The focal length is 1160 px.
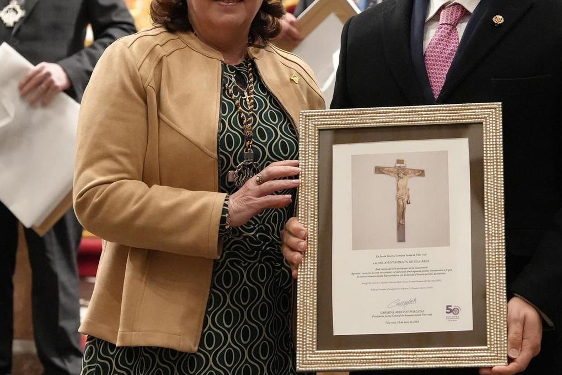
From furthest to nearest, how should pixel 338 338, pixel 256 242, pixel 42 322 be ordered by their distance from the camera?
pixel 42 322, pixel 256 242, pixel 338 338

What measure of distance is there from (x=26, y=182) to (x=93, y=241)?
12.7 feet

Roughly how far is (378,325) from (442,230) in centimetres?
19

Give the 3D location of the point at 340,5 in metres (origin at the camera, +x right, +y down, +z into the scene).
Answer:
(0.19, -0.59, 3.73)

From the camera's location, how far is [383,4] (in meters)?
2.23

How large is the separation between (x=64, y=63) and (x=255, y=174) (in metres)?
2.01

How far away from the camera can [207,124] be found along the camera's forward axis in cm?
219

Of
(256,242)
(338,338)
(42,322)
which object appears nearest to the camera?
(338,338)

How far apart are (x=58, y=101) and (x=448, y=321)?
8.12 feet

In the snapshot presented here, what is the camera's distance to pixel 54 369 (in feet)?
13.8

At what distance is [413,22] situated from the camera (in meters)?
2.13

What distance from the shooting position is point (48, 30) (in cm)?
420

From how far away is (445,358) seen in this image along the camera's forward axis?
184 cm

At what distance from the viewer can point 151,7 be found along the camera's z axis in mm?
2304

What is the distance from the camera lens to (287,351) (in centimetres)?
228

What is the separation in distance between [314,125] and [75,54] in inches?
92.0

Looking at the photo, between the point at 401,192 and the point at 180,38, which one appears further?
the point at 180,38

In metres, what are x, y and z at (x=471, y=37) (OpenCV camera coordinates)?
(0.33, -0.26, 2.02)

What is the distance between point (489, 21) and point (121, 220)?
74 centimetres

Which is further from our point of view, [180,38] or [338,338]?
[180,38]

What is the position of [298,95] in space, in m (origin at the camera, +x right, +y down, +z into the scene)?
(0.04, -0.19, 2.33)

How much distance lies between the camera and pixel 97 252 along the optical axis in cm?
756
